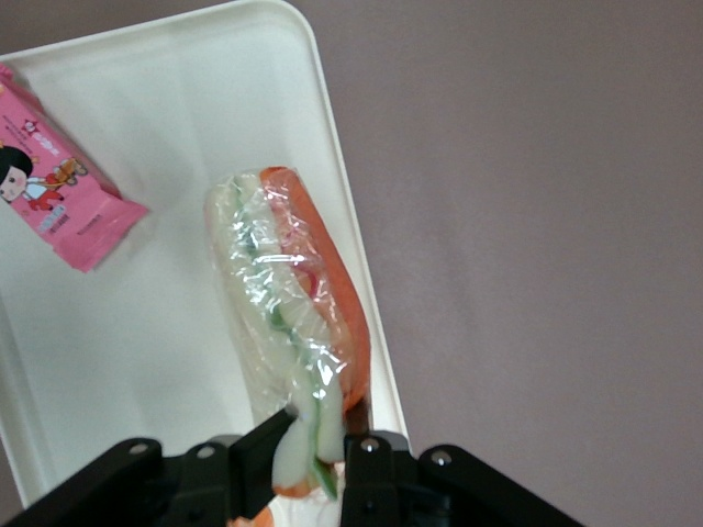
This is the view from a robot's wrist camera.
Q: Estimate how far the sandwich seen at x=291, y=318 lies from the surface at x=60, y=246 in the physical scene. A rough figure will do. Write numbers in words.
A: eight inches
Q: What's the distance to the sandwich seen at x=291, y=318 from the camera position? A rough figure will do. Write numbers in words.
A: six inches
Q: What's the distance from my viewpoint to the surface at x=599, y=30? A rough figure will do. Write numbers in words.
A: eleven inches
Q: What depth would a depth sensor at the camera report for the surface at x=60, y=246? A rough figure will do. Write numbers in words.
A: ten inches
Q: What's the spatial distance between the surface at x=379, y=395 and the surface at x=70, y=493? A rough figure will do. Write numbers in words.
A: nine inches
